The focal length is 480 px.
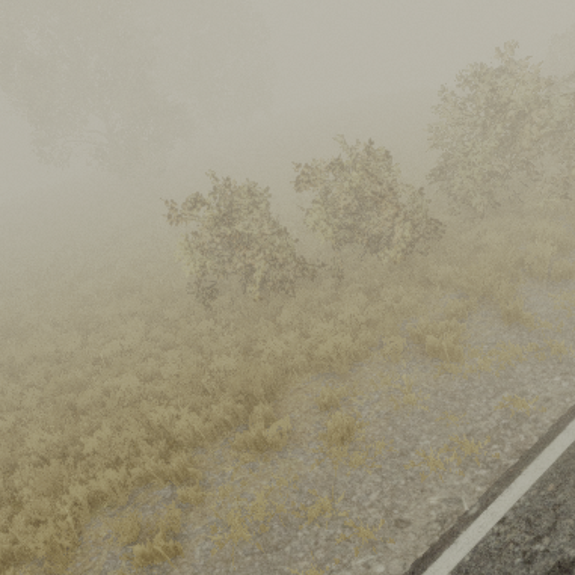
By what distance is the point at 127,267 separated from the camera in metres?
15.2

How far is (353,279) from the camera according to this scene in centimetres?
1123

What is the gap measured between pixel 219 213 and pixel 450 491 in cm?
730

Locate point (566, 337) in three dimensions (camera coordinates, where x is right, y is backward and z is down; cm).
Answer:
(417, -765, 81)

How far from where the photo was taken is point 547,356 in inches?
287

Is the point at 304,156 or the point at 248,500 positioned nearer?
the point at 248,500

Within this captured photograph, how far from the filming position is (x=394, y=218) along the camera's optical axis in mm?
10381

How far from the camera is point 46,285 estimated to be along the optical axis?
15930 mm

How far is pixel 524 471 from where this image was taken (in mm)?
5205

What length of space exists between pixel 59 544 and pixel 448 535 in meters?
4.43

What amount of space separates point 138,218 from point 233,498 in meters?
17.7

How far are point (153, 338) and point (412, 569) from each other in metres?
7.55

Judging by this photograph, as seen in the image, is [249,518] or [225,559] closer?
[225,559]

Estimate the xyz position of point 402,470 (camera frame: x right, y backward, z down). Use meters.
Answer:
(1.38, -5.71, 2.22)

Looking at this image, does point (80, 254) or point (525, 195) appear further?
point (80, 254)

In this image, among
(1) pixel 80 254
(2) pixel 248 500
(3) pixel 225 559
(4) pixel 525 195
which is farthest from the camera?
(1) pixel 80 254

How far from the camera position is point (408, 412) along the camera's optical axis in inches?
263

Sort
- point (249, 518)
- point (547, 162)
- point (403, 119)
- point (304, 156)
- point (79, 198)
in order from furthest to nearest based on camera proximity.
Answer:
point (79, 198) > point (403, 119) > point (304, 156) > point (547, 162) > point (249, 518)

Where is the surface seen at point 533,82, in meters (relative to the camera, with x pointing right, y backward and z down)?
(5.20, -11.76, -4.25)
